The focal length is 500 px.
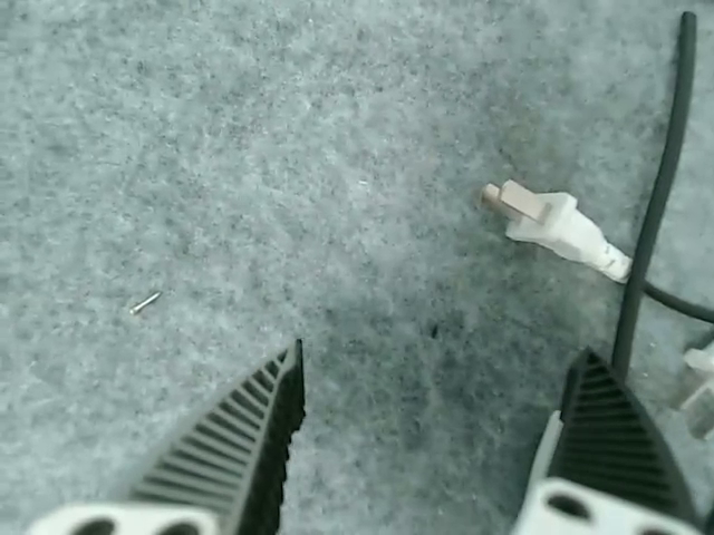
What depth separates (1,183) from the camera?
0.15 m

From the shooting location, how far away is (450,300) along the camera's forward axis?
6.12 inches

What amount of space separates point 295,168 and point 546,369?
0.10 meters

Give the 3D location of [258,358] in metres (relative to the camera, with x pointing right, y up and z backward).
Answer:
(-0.029, -0.027, -0.149)

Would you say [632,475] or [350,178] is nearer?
[632,475]

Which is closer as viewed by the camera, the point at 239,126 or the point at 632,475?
the point at 632,475

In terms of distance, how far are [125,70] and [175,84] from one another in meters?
0.01

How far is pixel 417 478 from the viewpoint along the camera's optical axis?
149 mm

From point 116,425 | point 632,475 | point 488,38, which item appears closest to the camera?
point 632,475

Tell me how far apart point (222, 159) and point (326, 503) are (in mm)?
106

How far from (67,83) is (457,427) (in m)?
0.16

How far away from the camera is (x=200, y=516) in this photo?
7.1cm

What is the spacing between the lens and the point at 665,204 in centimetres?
16.3

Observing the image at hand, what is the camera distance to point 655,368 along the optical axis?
158 millimetres

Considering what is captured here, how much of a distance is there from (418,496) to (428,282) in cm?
6.3

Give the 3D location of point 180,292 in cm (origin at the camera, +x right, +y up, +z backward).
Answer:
(-5.2, -0.7, -14.9)

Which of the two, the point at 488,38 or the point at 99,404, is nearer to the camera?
the point at 99,404

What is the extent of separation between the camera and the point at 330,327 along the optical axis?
152mm

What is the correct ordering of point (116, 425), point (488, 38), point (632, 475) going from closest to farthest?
point (632, 475) < point (116, 425) < point (488, 38)

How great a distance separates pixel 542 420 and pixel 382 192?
8.5cm

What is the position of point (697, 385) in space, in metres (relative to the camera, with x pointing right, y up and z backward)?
(0.107, -0.037, -0.159)

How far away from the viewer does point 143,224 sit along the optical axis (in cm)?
15.0

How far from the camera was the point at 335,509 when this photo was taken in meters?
0.15
